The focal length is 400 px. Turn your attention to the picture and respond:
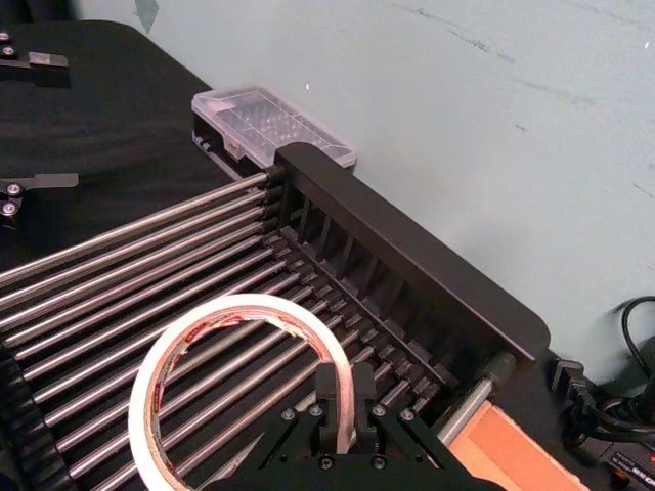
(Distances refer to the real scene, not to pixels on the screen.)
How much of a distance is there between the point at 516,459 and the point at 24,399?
0.279 meters

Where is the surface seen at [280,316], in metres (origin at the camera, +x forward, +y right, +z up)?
(0.187, -0.023, -0.030)

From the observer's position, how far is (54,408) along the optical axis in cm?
22.2

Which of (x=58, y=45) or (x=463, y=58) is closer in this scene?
(x=463, y=58)

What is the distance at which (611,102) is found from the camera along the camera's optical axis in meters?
0.229

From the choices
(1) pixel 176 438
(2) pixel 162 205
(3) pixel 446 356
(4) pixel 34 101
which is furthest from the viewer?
(4) pixel 34 101

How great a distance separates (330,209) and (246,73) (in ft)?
0.931

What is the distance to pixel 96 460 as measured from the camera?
0.203 m

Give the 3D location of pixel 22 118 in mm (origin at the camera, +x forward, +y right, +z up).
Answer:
(411, -317, 138)

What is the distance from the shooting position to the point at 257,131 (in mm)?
382

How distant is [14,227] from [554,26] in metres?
0.313

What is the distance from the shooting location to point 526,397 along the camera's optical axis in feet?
0.953

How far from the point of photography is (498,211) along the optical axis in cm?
30.7

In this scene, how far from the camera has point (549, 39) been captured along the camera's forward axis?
23.9cm

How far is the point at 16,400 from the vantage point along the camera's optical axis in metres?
0.212

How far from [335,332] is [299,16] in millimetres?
296

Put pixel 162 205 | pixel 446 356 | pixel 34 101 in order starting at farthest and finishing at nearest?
pixel 34 101 > pixel 162 205 > pixel 446 356

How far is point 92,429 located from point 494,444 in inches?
9.10

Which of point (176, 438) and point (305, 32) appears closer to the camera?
point (176, 438)

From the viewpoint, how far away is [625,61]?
0.217m

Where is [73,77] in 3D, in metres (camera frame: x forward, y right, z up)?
(0.486, -0.313, 0.213)

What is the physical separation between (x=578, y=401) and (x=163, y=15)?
65.5cm

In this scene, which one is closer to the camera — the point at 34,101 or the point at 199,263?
the point at 199,263
